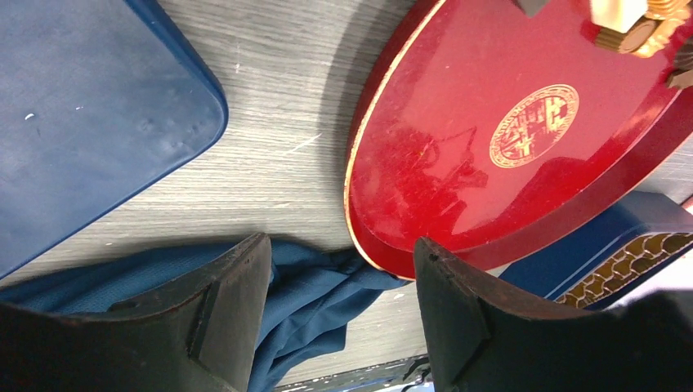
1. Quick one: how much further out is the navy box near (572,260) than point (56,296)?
roughly 161 mm
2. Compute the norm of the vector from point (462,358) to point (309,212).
roughly 168 mm
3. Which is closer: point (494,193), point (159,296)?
point (159,296)
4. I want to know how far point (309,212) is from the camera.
roughly 243 mm
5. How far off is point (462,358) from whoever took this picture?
roughly 86 mm
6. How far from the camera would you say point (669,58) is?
roughly 248 mm
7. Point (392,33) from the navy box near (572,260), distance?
roughly 315 mm
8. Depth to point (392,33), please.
roughly 172 mm
